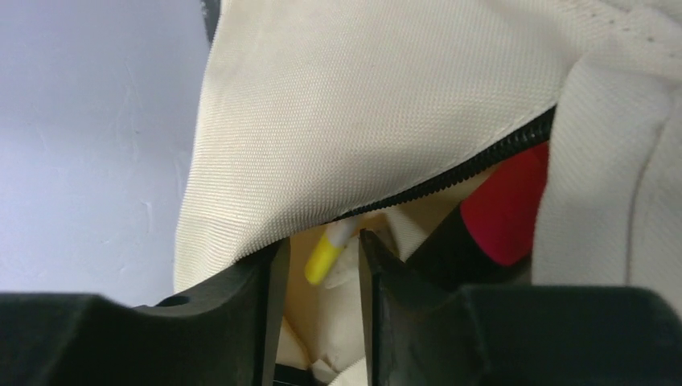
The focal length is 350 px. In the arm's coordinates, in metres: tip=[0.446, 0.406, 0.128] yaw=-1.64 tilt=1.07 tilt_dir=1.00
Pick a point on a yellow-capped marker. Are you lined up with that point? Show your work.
Yellow-capped marker: at (339, 231)
Going straight down, the gripper lands at: (389, 215)
Gap right in the image ≈ 0.003 m
Gap up in the image ≈ 0.002 m
Image right, in the arm's axes = (cos(yaw), sin(yaw)) = (cos(-1.64), sin(-1.64)) = (-0.069, -0.998)
Image up, in the arm's axes = (-sin(yaw), cos(yaw)) = (0.998, -0.069)
Move = gap right × image right + gap up × image up = 0.003 × (-0.069, -0.998) + 0.002 × (0.998, -0.069) = (0.002, -0.003) m
Goal = tip + move = (0.446, 0.406) + (0.002, -0.003) = (0.448, 0.403) m
Distance to move = √(0.002² + (-0.003)²) = 0.004 m
Lined up (within 0.02 m)? 0.004 < 0.02, so yes
